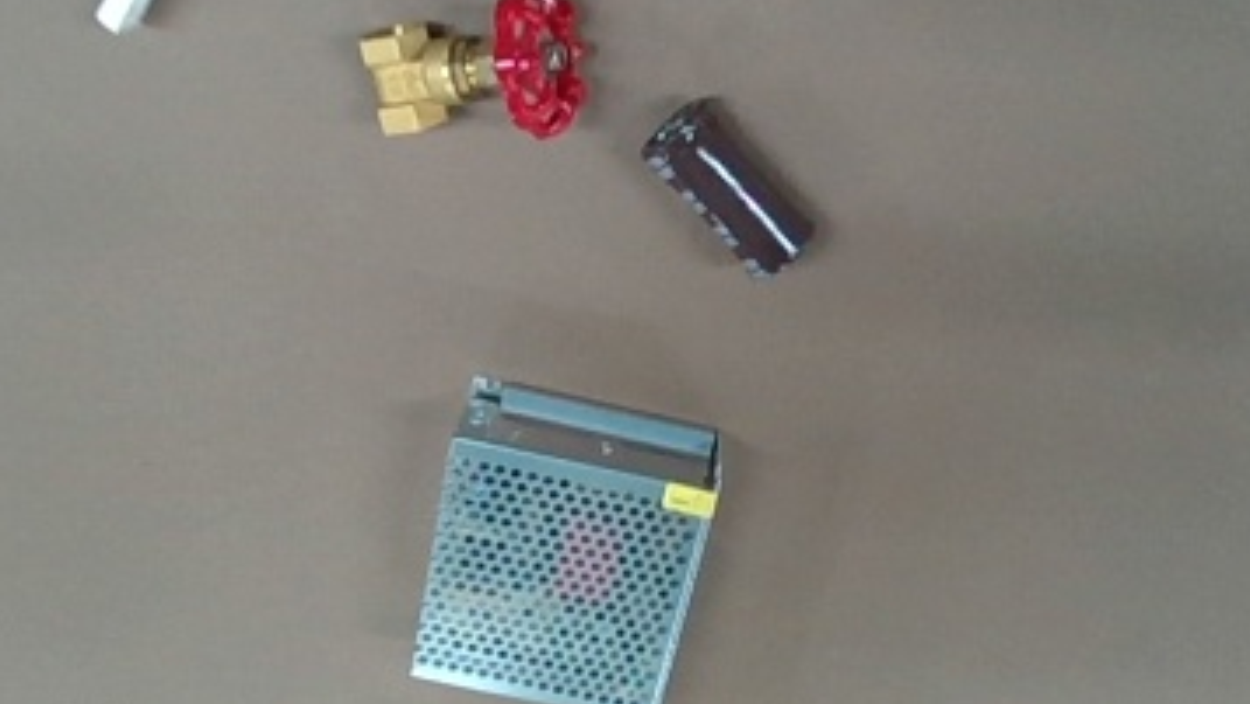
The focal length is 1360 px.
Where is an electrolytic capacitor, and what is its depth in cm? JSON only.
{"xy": [733, 187], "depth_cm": 46.8}
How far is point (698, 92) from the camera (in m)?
0.478
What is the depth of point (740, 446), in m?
0.527
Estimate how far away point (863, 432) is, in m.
0.521
